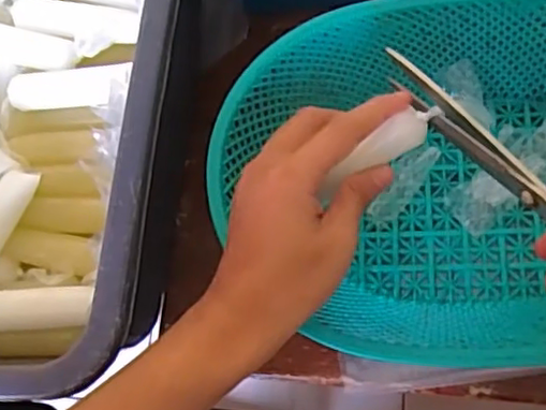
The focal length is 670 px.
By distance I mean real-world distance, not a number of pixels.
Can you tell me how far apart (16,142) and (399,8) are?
0.292 metres

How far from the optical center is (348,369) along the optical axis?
473 mm

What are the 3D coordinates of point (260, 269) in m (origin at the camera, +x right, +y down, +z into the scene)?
(-0.006, 0.032, 0.332)

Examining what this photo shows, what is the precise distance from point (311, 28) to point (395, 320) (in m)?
0.198

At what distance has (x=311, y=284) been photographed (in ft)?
1.102

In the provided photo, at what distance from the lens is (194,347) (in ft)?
1.117

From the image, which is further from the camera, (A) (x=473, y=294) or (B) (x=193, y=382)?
(A) (x=473, y=294)

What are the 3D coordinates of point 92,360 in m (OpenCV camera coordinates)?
(-0.095, 0.082, 0.362)

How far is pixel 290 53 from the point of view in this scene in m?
0.445

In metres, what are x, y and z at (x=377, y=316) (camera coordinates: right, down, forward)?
(0.067, 0.071, 0.432)

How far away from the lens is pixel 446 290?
1.534 ft

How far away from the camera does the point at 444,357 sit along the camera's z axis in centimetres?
37.4

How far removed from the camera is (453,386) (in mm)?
457

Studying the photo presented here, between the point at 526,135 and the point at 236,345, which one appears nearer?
the point at 236,345

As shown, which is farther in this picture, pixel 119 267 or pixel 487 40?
pixel 487 40

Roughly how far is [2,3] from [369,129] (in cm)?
32.5

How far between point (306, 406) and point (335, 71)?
43.7cm

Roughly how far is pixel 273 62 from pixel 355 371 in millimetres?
222

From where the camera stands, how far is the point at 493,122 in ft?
1.590

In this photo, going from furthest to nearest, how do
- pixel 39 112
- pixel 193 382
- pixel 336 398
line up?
pixel 336 398 → pixel 39 112 → pixel 193 382

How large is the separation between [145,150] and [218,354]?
0.129 meters

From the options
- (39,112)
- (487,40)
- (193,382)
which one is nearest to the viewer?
(193,382)

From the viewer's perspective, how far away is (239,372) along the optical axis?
33.6cm
